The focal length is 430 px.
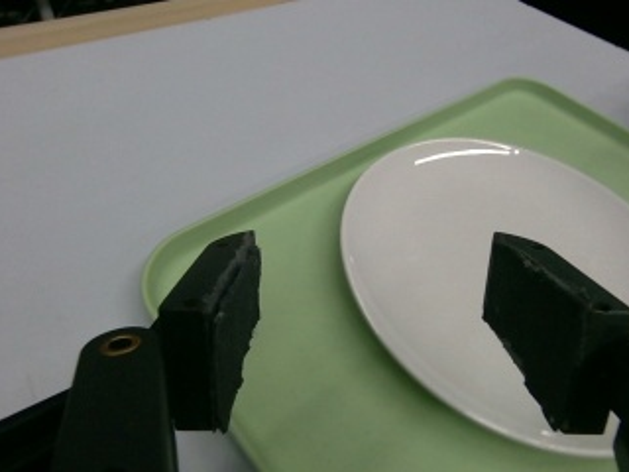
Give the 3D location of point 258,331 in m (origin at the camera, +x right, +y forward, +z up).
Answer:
(-0.027, 0.206, -0.046)

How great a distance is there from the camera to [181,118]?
310 millimetres

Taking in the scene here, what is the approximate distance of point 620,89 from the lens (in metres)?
0.427

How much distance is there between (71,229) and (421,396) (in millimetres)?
203

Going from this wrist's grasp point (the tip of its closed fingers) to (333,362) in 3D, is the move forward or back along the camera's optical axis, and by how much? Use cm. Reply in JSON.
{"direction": "forward", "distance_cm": 8.8}

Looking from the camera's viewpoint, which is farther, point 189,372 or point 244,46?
point 244,46

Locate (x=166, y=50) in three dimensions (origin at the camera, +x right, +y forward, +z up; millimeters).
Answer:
(-124, 363, 156)

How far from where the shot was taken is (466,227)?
0.879 feet

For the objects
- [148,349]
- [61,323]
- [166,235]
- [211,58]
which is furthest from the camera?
[211,58]

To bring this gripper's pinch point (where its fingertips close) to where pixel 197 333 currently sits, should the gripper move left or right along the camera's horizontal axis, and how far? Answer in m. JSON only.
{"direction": "left", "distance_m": 0.034}

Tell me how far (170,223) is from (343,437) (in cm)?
14.9

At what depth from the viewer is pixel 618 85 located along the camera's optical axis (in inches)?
16.98

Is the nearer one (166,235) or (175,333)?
(175,333)

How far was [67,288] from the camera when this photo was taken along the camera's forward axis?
8.52 inches

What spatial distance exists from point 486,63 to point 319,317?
0.348 meters

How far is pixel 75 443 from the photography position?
0.160 feet

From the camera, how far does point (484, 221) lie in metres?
0.273

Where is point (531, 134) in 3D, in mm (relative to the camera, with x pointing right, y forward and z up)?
(181, 346, 84)

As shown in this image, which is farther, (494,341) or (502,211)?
(502,211)

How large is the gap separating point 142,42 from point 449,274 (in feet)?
1.031

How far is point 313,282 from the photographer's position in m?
0.228

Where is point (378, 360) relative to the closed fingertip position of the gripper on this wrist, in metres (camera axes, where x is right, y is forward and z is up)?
(0.015, 0.091, -0.052)

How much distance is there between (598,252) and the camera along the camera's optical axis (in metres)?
0.260

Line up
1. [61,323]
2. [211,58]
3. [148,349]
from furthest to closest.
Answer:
[211,58], [61,323], [148,349]

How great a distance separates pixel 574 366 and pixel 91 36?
0.456 metres

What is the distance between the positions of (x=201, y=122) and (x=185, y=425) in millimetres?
270

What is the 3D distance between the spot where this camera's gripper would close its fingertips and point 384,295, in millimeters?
119
